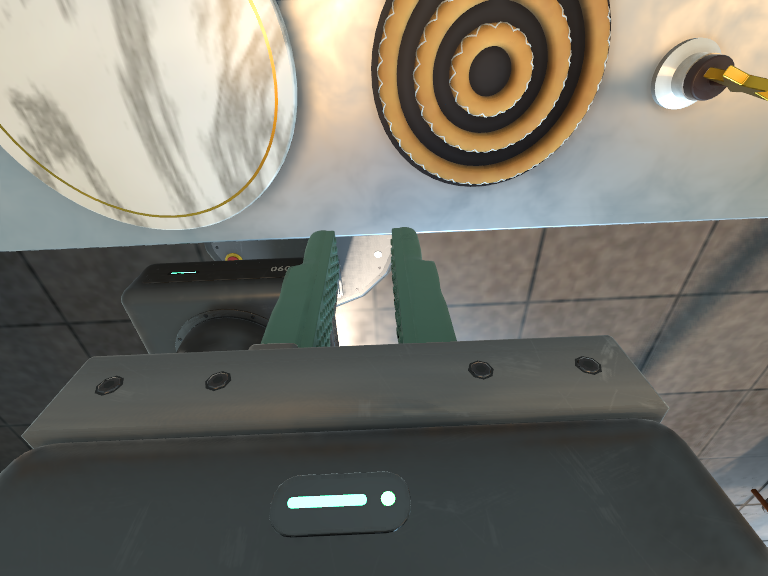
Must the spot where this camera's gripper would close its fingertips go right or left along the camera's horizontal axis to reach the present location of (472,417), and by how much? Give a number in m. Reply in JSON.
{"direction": "right", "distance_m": 0.023}

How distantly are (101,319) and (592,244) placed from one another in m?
1.869

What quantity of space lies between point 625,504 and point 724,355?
7.324 ft

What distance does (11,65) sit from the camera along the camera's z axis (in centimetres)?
28.2

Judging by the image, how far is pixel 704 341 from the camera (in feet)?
5.330

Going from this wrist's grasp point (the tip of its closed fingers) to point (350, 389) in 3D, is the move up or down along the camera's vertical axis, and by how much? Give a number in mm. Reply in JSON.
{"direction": "down", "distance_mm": 36}

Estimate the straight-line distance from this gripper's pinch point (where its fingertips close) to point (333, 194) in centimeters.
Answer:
24.9

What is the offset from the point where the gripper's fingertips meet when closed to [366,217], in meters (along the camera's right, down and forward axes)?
(-0.011, -0.061, 0.247)

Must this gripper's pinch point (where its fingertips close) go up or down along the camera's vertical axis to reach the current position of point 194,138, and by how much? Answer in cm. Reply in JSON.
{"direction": "up", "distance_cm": 11.0}

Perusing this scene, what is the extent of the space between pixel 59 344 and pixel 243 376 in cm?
194.6

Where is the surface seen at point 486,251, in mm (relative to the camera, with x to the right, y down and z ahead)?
(367, -131, 1334)

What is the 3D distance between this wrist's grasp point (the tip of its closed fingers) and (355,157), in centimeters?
24.0

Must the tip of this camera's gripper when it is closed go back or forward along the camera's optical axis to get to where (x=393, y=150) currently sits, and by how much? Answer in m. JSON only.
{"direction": "forward", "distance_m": 0.207}

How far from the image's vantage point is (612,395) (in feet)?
0.216

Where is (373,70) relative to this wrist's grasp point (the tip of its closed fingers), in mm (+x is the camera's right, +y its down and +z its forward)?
(-1, -174, 165)

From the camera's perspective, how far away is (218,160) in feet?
1.071

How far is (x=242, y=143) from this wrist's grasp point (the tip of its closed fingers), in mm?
221

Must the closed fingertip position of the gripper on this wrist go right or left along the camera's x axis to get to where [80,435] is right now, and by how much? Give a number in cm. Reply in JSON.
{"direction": "left", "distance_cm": 4.3}

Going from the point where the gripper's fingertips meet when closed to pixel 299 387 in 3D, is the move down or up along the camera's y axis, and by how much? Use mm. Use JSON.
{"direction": "down", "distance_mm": 35}

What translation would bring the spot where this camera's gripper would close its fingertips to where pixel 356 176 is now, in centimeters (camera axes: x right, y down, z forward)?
(-2.0, -9.8, 22.1)
